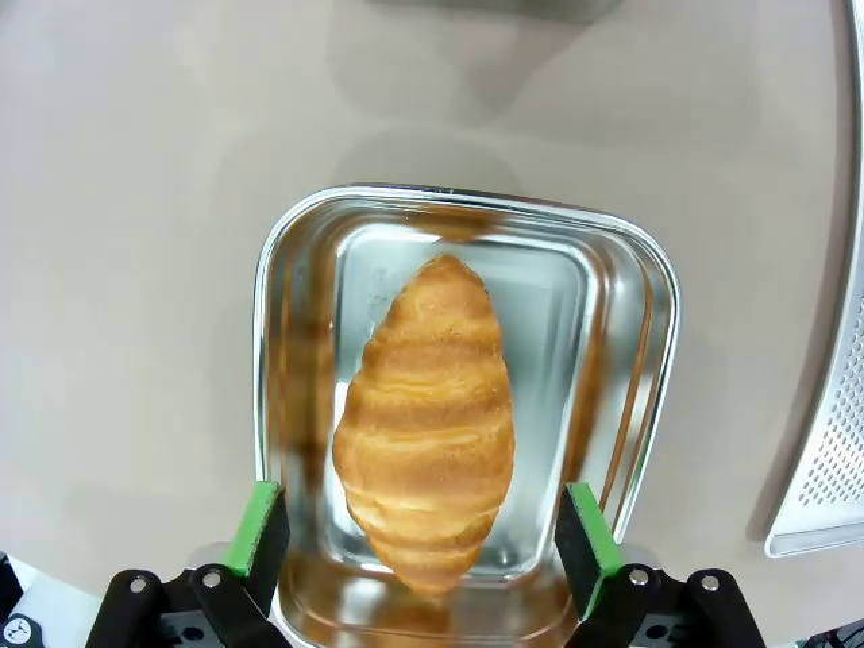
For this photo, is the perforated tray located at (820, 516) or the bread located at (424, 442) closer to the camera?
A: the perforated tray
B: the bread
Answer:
B
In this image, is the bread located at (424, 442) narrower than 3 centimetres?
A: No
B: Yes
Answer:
A
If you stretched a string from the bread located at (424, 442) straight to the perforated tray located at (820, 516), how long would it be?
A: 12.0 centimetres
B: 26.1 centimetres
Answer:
B
